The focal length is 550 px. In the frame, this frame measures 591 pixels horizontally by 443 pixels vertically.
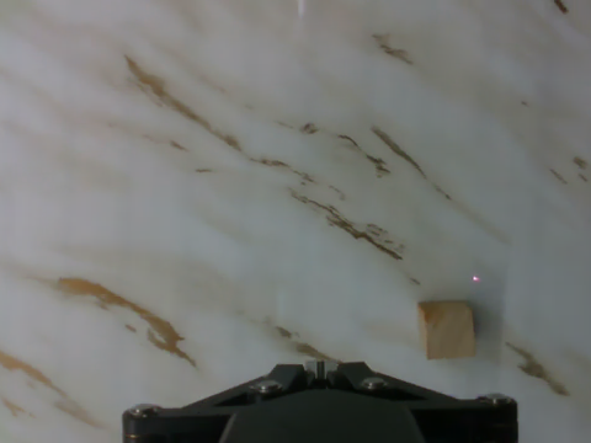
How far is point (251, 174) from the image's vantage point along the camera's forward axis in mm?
324

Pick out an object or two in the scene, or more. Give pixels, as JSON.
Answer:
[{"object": "block", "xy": [447, 331]}]

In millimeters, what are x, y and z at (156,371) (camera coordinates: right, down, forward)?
(-81, 88, 335)

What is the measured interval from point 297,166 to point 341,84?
0.054 metres

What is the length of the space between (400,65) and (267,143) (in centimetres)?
8.8

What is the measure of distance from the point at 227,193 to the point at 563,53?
0.687 feet

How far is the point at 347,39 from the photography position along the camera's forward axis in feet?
1.037

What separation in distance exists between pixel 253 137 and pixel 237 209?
0.043 meters

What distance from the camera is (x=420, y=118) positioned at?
0.316m

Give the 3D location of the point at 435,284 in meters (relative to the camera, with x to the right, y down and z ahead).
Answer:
(0.082, 0.037, 0.323)

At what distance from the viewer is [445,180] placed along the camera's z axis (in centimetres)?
31.8

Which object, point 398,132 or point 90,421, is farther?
point 90,421

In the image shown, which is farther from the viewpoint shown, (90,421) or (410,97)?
(90,421)

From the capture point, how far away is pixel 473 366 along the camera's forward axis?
1.067ft

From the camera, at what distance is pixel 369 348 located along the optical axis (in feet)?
1.074

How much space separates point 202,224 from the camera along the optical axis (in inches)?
12.90

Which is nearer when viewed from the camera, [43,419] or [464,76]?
[464,76]

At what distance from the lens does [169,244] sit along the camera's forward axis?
0.329m
